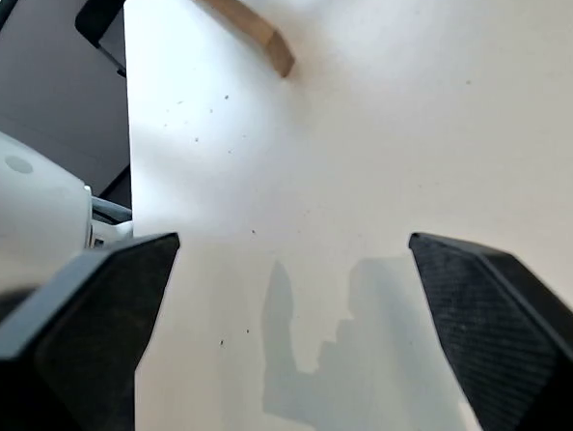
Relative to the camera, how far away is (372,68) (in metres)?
0.190

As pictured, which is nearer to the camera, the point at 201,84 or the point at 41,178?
the point at 41,178

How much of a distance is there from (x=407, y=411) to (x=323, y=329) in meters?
0.047

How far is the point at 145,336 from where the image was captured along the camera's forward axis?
78mm

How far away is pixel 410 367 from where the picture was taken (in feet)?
0.374

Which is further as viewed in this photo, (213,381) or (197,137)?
(197,137)

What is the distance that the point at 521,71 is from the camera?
135 millimetres

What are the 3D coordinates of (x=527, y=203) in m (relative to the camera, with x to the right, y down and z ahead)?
(0.093, -0.005, 0.114)

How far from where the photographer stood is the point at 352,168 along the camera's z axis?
168mm

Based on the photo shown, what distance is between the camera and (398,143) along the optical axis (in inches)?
6.20

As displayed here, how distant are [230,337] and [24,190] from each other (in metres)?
0.205

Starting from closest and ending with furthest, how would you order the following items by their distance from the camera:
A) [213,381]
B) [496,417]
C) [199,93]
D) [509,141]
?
[496,417]
[509,141]
[213,381]
[199,93]

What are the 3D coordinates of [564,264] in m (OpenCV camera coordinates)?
(0.097, 0.017, 0.101)

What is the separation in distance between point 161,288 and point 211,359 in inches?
4.27

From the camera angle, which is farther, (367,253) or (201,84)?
(201,84)

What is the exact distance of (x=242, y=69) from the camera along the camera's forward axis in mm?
285

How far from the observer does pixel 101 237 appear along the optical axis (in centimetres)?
28.5

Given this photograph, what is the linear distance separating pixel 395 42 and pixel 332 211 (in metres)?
0.114

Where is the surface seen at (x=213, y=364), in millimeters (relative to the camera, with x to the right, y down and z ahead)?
(-44, 89, 171)

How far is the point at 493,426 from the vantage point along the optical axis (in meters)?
0.060

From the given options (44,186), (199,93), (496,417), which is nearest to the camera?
(496,417)

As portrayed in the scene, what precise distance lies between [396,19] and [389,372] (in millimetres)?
204

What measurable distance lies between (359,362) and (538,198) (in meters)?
0.097
